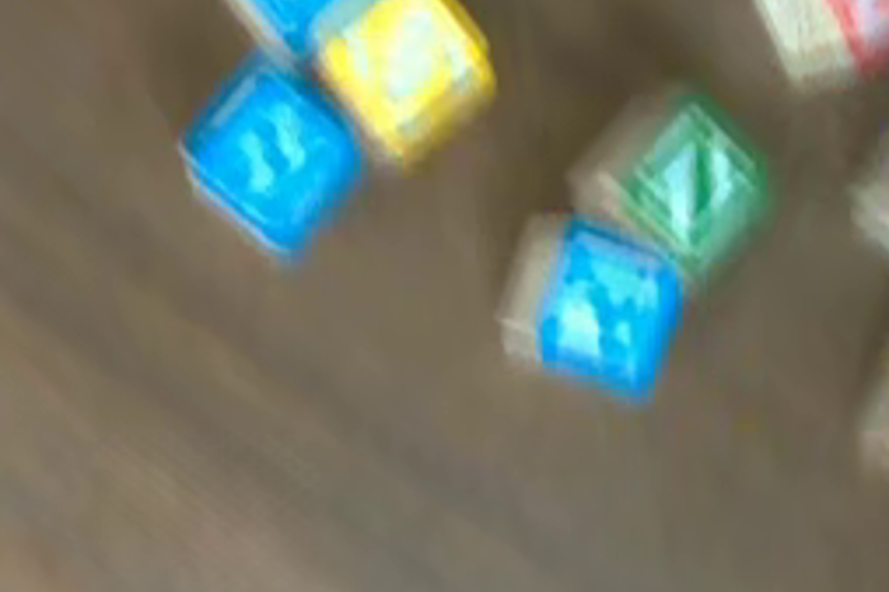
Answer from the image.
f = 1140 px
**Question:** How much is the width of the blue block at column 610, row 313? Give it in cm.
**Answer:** 3.2 cm

